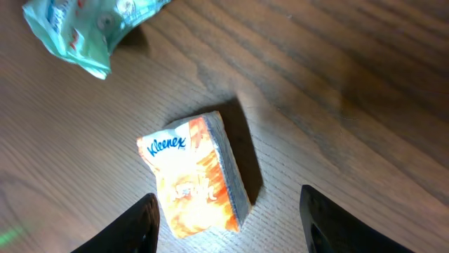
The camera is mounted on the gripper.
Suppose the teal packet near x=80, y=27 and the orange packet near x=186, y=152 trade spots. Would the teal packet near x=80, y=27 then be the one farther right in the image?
yes
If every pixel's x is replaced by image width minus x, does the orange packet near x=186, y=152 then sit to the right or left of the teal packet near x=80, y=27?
left
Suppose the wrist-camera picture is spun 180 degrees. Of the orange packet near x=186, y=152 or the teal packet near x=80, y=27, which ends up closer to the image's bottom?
the teal packet
